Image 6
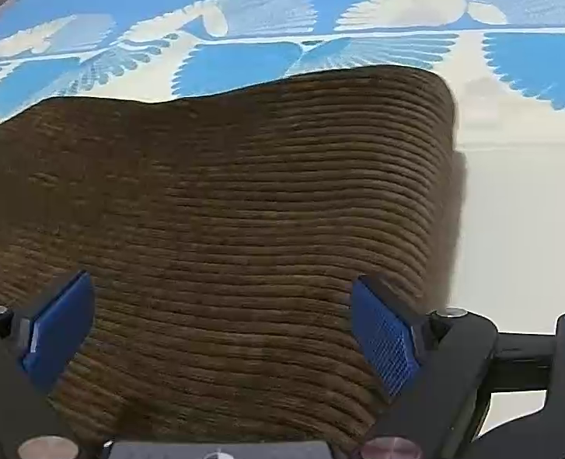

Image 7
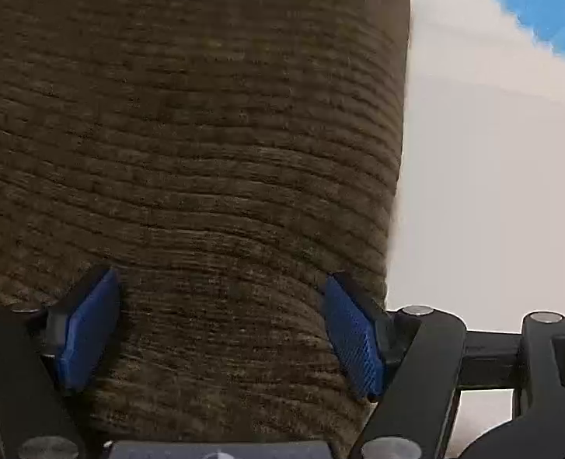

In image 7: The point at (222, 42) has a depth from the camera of 20.4 centimetres.
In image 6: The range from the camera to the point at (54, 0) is 95.0 centimetres.
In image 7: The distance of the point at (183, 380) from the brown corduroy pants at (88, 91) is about 11.1 centimetres.
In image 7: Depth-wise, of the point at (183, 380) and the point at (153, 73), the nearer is the point at (183, 380).
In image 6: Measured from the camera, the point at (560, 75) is 40.5 centimetres away.
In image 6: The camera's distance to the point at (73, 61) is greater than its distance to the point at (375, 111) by 40.3 centimetres.
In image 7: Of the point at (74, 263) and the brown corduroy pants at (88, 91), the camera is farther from the brown corduroy pants at (88, 91).
